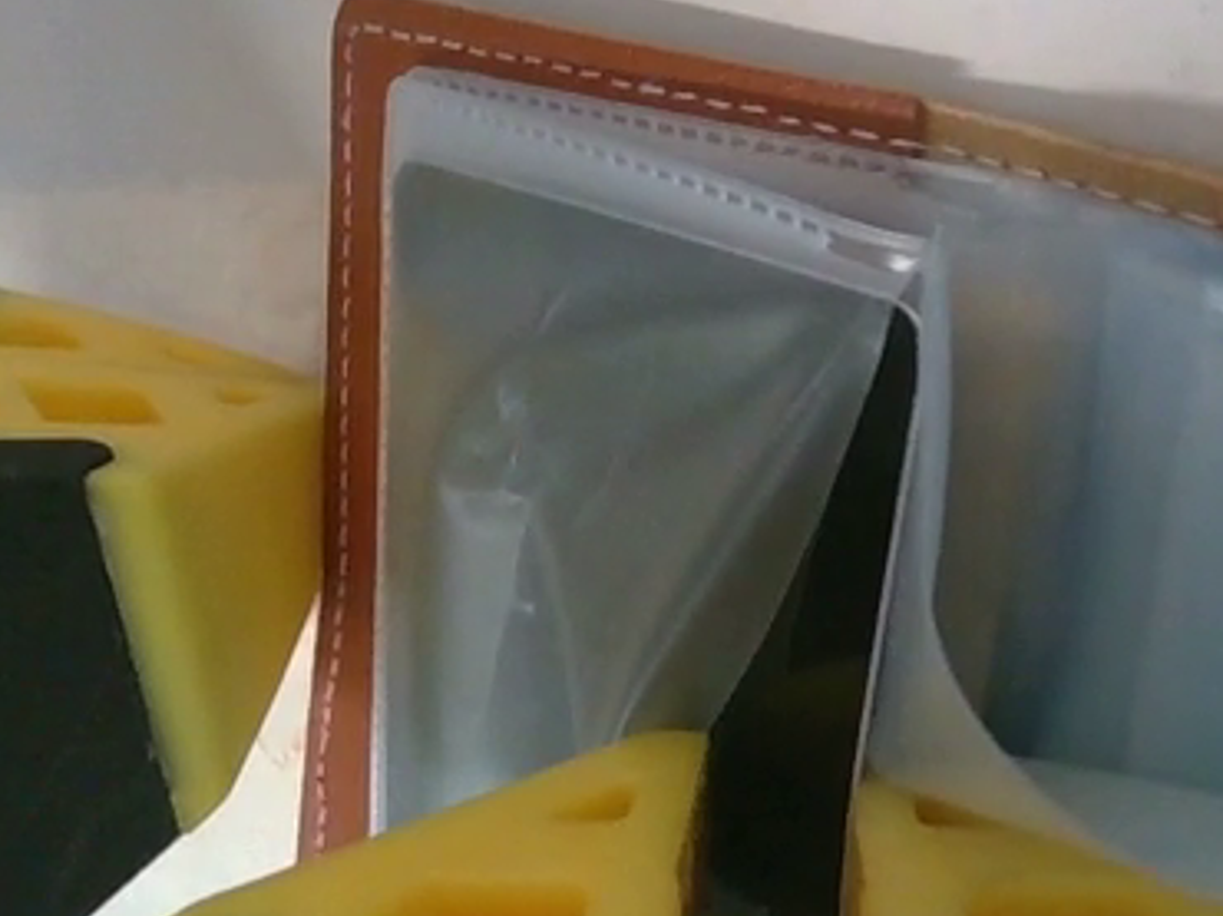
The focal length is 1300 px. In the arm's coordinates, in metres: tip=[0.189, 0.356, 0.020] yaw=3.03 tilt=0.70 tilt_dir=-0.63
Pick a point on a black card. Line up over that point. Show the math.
Black card: pixel (811, 636)
Going straight down, the gripper lands at: (772, 802)
Gap right in the image ≈ 0.006 m
Gap up in the image ≈ 0.015 m
Image right, in the arm's axes = (cos(yaw), sin(yaw)) = (cos(3.03), sin(3.03)) = (-0.994, 0.111)
Image up, in the arm's axes = (-sin(yaw), cos(yaw)) = (-0.111, -0.994)
Move = gap right × image right + gap up × image up = 0.006 × (-0.994, 0.111) + 0.015 × (-0.111, -0.994) = (-0.008, -0.014) m
Goal = tip + move = (0.189, 0.356) + (-0.008, -0.014) = (0.181, 0.342) m
Length of the move = √((-0.008)² + (-0.014)²) = 0.016 m
Already lined up (within 0.02 m)? 0.016 < 0.02, so yes
